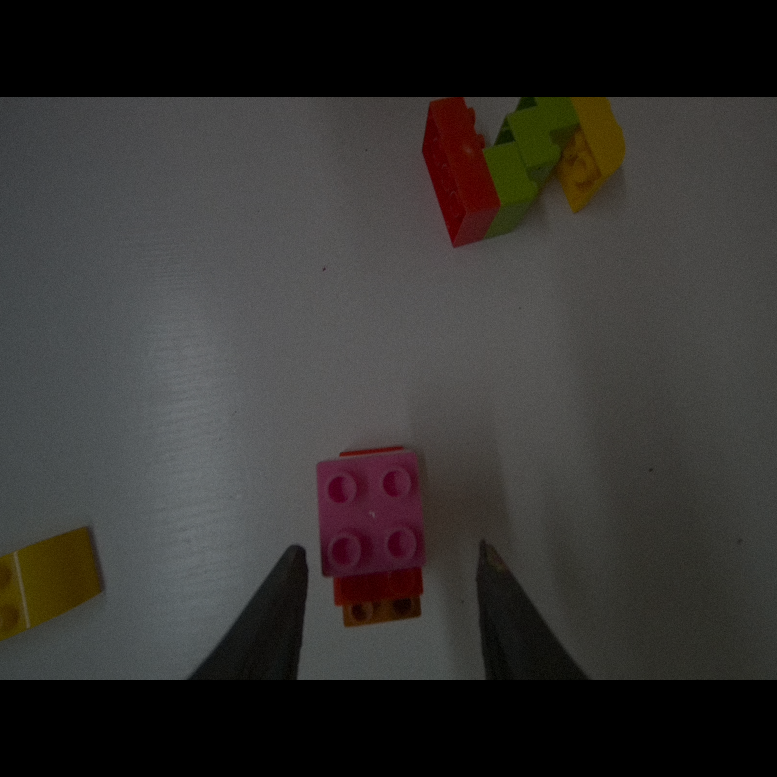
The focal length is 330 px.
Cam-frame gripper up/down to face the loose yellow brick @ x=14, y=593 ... down
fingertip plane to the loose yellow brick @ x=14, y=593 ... 24 mm
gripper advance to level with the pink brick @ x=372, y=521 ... 21 mm
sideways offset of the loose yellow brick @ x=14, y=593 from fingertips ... 161 mm left
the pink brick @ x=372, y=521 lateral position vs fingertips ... 6 mm left
